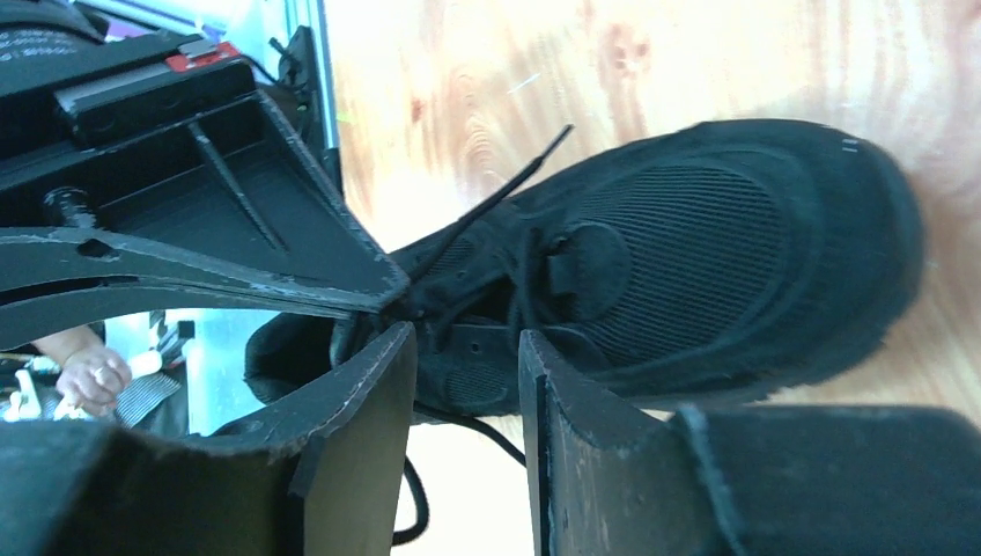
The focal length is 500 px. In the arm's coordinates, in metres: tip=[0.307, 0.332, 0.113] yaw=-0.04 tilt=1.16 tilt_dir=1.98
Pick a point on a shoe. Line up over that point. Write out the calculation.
Shoe: at (706, 260)
Where the gripper would land: (504, 334)
Gap right in the picture ≈ 0.060 m
Gap up in the picture ≈ 0.019 m
Picture right, in the arm's axes = (cos(yaw), sin(yaw)) = (cos(-0.04), sin(-0.04)) = (0.999, -0.040)
Picture up, in the arm's axes = (-sin(yaw), cos(yaw)) = (0.040, 0.999)
Move = gap right · picture right + gap up · picture up = 0.060 · (0.999, -0.040) + 0.019 · (0.040, 0.999) = (0.061, 0.017) m
New position = tip + move = (0.307, 0.332) + (0.061, 0.017) = (0.368, 0.349) m
Length of the move = √(0.061² + 0.017²) = 0.063 m
Lined up to begin with (within 0.02 m)? 0.063 ≥ 0.02, so no
